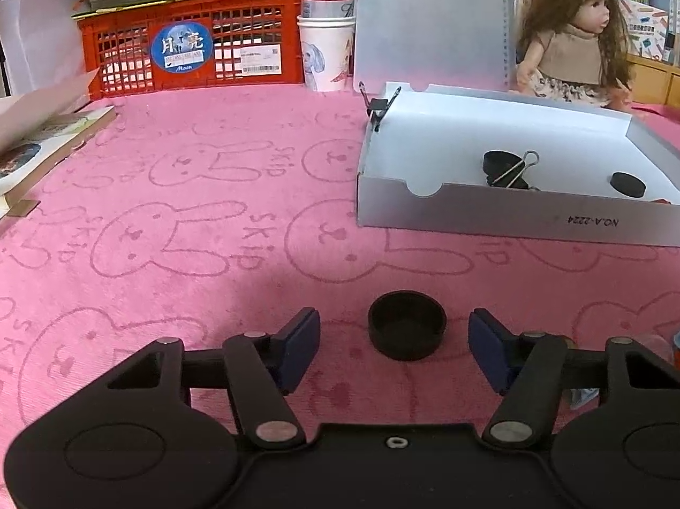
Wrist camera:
### If the cup and the black binder clip traded places, would the black binder clip end up to the right or left of the cup?
(a) right
(b) left
b

### Is more or less of the black binder clip found on the photo's left half than on its right half?
(a) more
(b) less
b

### Making a collage where they overlap and the real depth order is kept, which of the black round cap at (407, 324) or the black binder clip goes in front?
(a) the black round cap
(b) the black binder clip
a

### In a list sorted by increasing x-coordinate, would an object exactly at the image centre come before or after the white shallow box at (549, 222)?
(a) before
(b) after
a

### Using top-left origin pixel coordinates, which of the cup or the black round cap at (407, 324) has the minimum vertical coordinate?
(a) the black round cap
(b) the cup
b

### Would the red crate at (190, 38) mostly fit inside a crop of the image's right half?
(a) no
(b) yes
a

